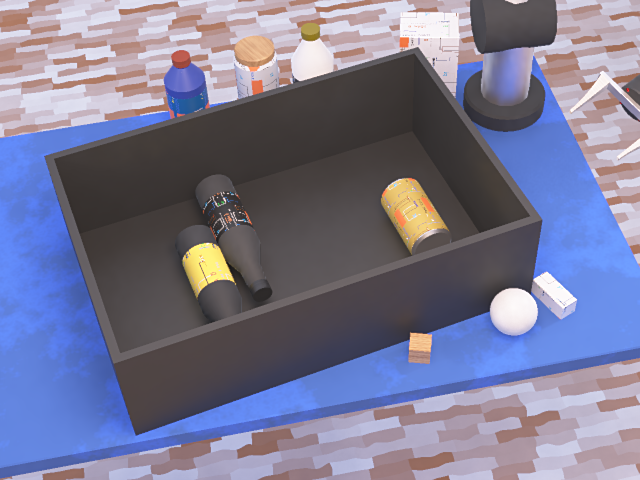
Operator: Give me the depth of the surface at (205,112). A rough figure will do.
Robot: 6 ft.
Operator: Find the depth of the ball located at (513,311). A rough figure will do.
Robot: 5 ft.
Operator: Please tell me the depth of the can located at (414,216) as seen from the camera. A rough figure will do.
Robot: 6 ft.
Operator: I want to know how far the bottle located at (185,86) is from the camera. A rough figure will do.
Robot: 6 ft.
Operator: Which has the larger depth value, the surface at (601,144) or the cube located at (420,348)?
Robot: The surface at (601,144).
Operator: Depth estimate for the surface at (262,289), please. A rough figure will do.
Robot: 5 ft.
